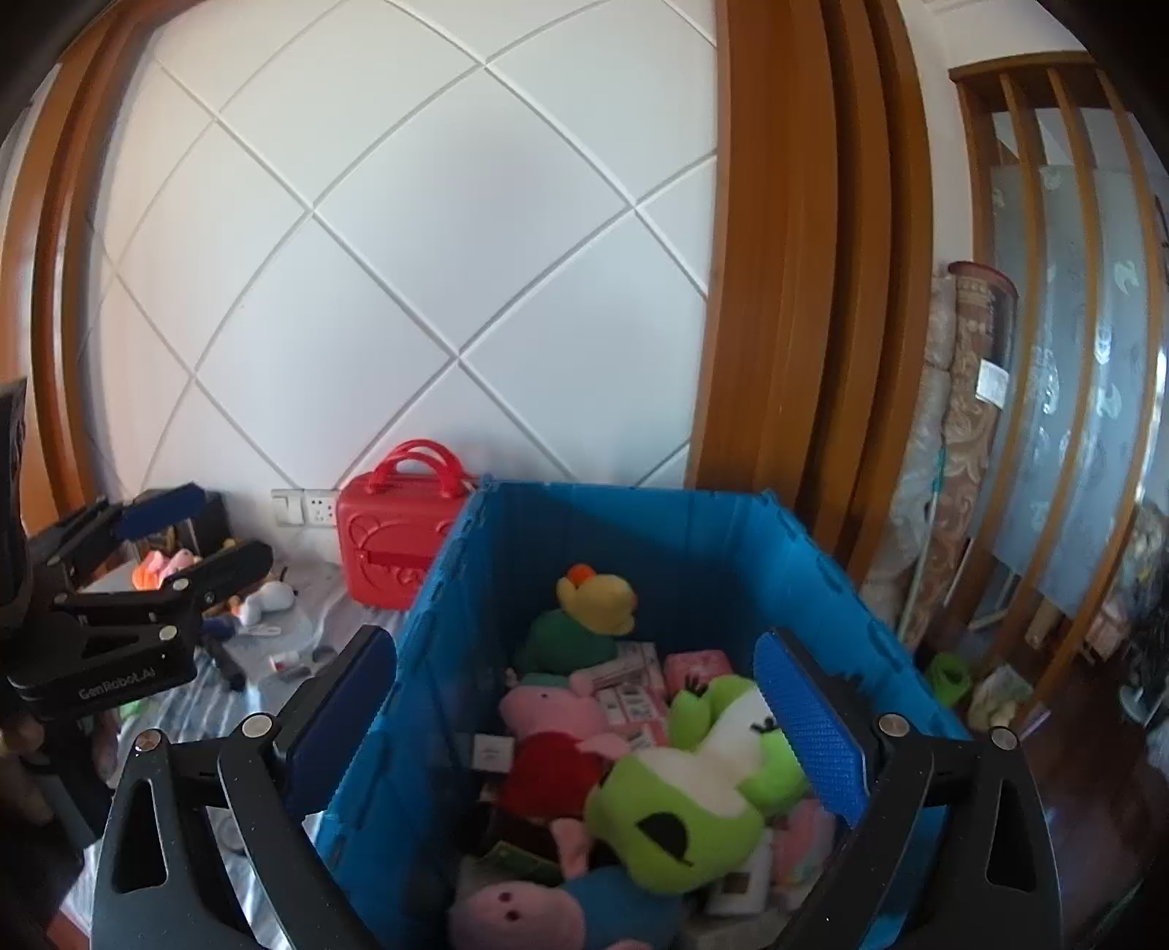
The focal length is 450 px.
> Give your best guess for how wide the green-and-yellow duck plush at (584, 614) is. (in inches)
about 4.5 in
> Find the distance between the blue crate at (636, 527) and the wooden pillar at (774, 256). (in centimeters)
about 51.4 cm
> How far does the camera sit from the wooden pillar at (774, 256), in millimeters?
about 628 mm
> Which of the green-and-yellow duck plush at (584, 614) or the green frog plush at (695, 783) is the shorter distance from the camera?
the green frog plush
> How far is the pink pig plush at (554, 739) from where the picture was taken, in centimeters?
about 39.1 cm
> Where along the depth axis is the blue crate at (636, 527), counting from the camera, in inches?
about 24.3 in
